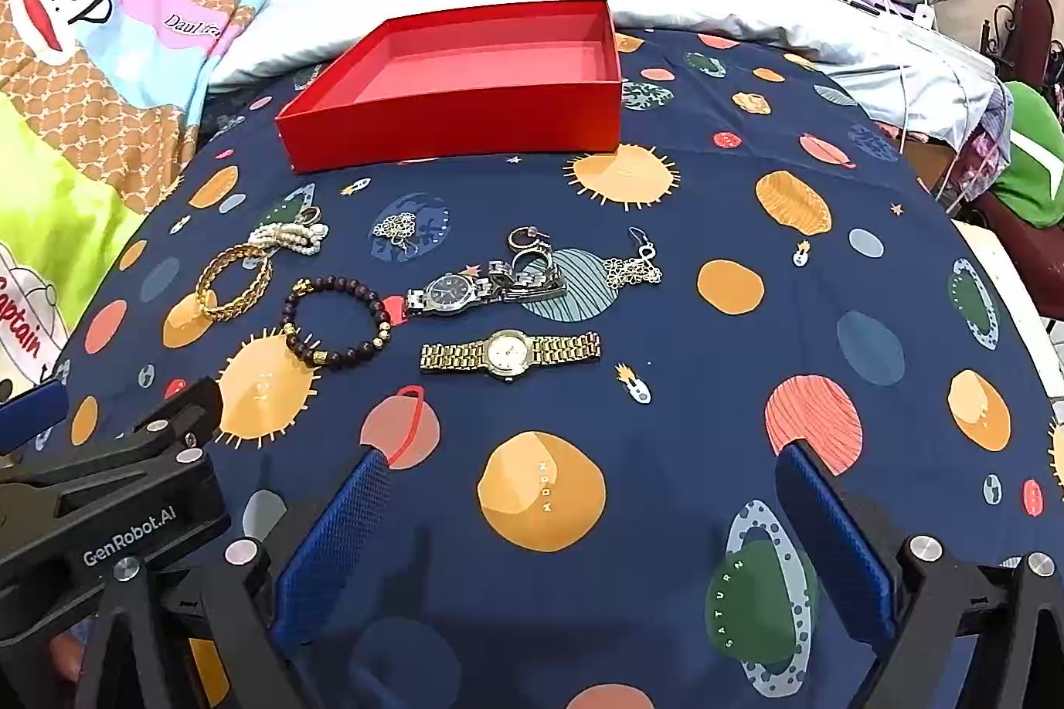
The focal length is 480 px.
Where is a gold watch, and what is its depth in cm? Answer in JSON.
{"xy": [505, 353], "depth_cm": 20.1}
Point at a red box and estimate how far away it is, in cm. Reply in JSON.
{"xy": [407, 106], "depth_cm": 26.7}
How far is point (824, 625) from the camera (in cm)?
13.0
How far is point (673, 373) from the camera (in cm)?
20.0
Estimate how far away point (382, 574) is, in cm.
14.5
